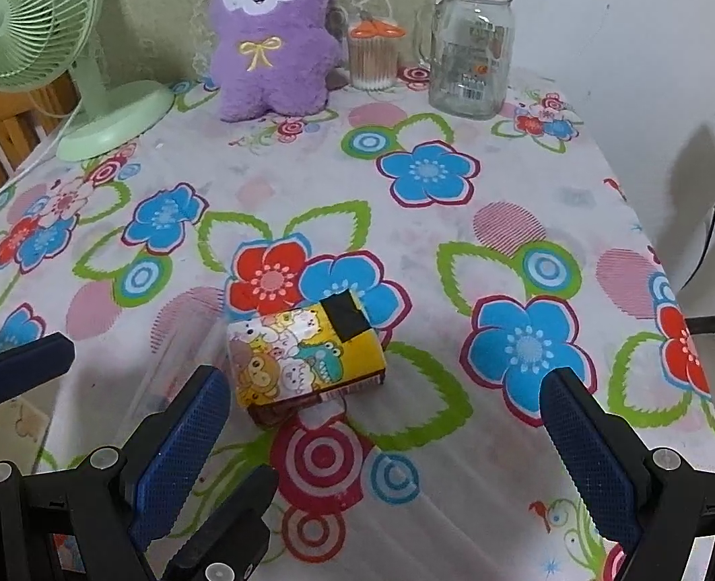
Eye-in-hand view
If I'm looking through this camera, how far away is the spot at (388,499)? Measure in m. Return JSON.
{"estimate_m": 0.177}
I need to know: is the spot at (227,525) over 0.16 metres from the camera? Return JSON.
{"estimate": false}
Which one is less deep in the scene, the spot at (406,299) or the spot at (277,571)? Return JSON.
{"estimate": "spot at (277,571)"}
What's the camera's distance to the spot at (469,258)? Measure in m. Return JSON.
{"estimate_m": 0.265}
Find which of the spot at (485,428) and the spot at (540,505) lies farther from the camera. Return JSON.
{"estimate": "spot at (485,428)"}
